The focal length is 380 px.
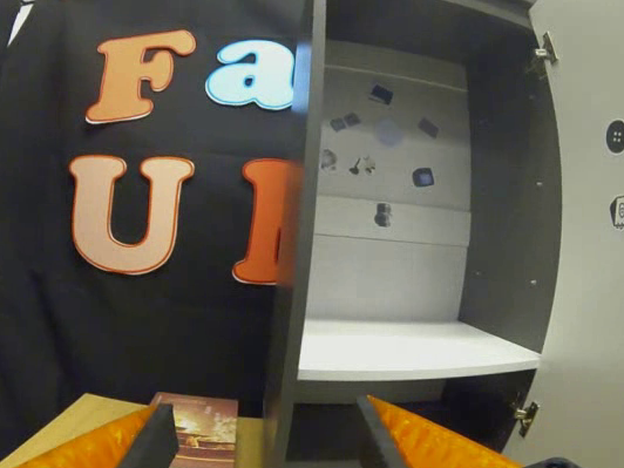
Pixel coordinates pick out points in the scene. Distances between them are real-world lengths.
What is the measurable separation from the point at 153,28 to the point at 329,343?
964 millimetres

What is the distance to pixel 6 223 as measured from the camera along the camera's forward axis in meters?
0.753

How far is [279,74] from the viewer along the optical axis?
857 mm

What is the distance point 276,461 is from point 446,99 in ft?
2.587

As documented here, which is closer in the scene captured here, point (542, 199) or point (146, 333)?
point (542, 199)

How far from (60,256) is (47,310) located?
175mm

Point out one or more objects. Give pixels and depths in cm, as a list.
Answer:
- cabinet [404, 197]: 70.7 cm

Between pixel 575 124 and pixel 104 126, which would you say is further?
pixel 104 126

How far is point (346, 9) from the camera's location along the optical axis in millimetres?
529

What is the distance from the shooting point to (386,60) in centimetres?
70.6

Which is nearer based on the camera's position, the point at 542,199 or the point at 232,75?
the point at 542,199

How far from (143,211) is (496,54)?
0.843m

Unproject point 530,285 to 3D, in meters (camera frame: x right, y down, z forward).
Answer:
(0.335, 0.086, 0.504)

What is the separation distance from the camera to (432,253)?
0.706 metres

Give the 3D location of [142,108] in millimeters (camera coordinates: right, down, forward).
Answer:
(-402, -350, 809)

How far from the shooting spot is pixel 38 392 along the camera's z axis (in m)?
0.745

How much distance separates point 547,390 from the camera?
15.42 inches

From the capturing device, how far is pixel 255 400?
32.89 inches
